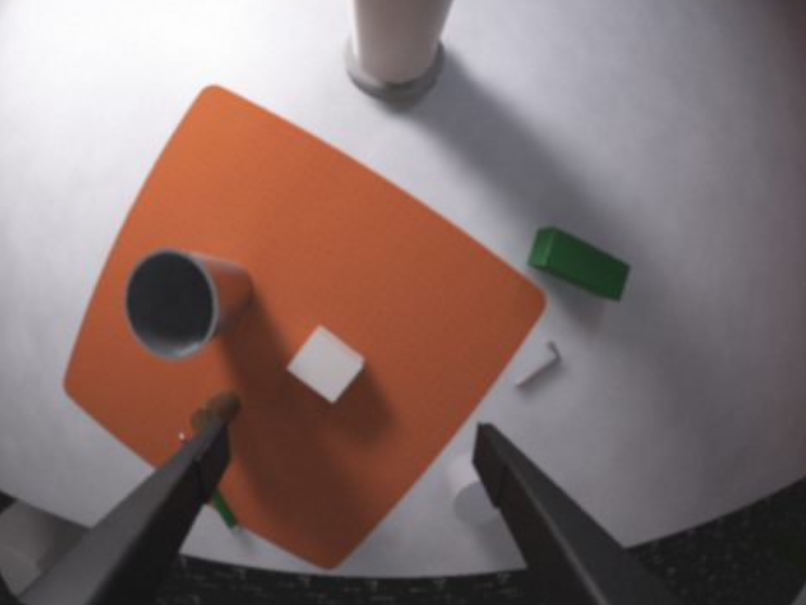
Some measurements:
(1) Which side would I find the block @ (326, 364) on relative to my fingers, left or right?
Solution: left
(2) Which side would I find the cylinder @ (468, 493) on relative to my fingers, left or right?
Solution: right
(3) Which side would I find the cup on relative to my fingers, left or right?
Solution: left
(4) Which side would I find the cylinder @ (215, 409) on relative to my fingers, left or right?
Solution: left
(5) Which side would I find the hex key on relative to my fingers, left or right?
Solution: right
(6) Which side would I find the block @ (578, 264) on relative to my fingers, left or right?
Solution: right
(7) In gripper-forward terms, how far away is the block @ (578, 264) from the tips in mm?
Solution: ~166 mm
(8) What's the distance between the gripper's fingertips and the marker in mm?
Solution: ~311 mm
